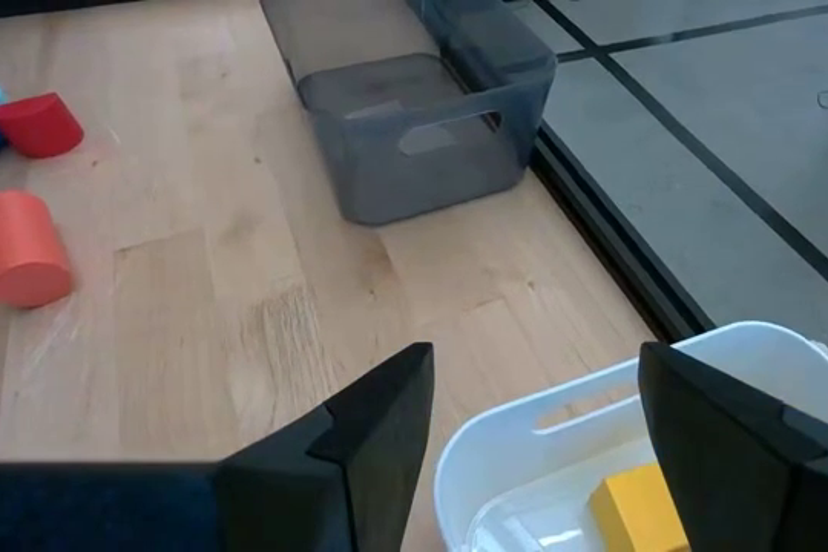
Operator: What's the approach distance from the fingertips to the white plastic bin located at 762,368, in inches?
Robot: 2.3 inches.
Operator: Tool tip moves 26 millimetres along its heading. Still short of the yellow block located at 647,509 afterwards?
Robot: Yes.
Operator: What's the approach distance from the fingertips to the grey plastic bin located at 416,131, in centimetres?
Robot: 17.1 centimetres.
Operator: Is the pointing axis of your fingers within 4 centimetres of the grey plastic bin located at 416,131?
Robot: No.
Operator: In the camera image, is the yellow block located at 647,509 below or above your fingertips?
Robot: Below.
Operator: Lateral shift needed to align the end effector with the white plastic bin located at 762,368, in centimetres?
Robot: 8.7 centimetres to the right.
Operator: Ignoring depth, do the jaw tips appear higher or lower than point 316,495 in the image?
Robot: Higher.
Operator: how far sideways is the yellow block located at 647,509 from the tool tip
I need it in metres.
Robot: 0.046 metres to the right.
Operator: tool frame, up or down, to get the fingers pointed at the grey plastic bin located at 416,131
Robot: Up.
